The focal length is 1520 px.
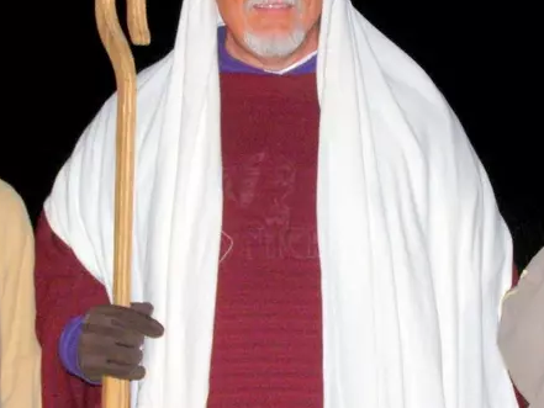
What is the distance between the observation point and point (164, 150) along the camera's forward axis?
352 cm

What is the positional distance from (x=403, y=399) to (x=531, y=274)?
40cm

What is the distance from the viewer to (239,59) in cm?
370

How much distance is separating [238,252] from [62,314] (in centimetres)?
44

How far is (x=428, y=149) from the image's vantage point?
3.57 metres

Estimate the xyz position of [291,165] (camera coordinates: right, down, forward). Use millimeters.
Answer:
(47, -91, 3614)

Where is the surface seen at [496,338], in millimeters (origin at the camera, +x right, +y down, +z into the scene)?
(519, 311, 3507)

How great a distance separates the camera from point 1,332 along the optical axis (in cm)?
351

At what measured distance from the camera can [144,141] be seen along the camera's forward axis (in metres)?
3.62

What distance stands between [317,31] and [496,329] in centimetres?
83

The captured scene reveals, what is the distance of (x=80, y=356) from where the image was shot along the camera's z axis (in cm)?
338

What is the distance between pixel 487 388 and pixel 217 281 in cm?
68

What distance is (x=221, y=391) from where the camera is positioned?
352cm

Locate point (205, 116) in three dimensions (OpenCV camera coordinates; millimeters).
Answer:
(-153, -201, 3504)

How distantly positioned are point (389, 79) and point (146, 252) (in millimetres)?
715

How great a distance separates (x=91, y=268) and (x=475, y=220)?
36.0 inches

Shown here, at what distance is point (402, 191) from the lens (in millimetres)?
3497

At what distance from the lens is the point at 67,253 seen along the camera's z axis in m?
3.65
